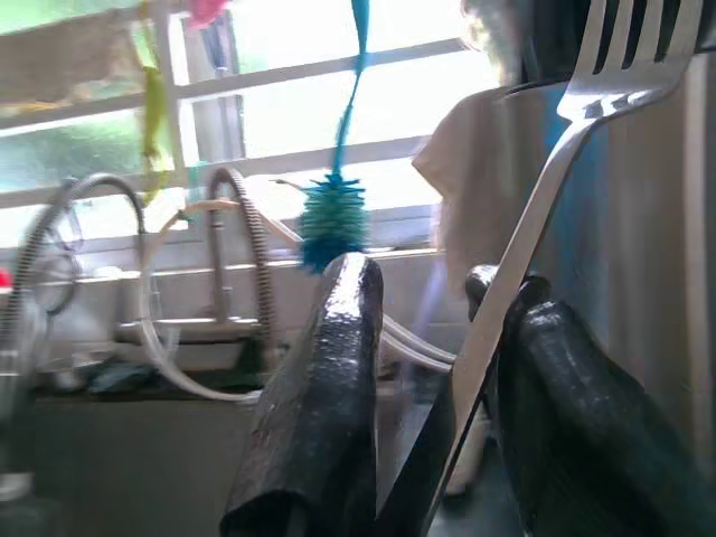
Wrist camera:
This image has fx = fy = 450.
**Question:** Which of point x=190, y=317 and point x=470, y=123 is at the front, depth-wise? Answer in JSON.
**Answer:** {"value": "point x=470, y=123"}

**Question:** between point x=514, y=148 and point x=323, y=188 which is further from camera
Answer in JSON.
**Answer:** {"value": "point x=323, y=188"}

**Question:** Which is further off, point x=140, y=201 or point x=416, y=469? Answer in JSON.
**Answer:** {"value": "point x=140, y=201"}

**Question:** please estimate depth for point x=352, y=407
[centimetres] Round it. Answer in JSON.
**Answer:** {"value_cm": 6}

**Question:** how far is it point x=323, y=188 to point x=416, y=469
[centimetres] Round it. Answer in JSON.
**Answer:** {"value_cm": 32}

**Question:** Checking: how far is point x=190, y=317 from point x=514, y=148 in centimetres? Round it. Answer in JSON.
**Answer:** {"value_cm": 45}

